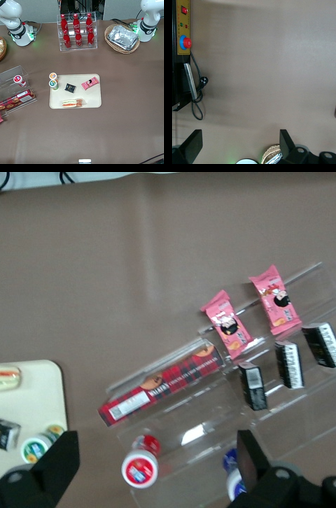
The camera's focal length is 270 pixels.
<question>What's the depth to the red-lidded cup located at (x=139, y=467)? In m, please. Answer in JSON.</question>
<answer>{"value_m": 0.423}</answer>
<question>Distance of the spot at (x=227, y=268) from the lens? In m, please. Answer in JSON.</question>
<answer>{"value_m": 0.567}</answer>
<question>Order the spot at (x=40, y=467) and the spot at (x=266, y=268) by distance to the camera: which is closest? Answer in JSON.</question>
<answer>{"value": "spot at (x=40, y=467)"}</answer>
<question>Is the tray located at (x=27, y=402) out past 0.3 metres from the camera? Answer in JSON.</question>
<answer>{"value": true}</answer>
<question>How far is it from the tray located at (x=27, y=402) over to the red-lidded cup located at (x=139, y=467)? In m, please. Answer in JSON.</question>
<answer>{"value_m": 0.330}</answer>
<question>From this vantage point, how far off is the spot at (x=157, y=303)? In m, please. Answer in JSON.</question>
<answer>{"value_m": 0.580}</answer>
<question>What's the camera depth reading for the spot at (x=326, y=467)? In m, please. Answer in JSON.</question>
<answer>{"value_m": 0.572}</answer>
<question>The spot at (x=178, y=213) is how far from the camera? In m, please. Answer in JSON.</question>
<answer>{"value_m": 0.569}</answer>
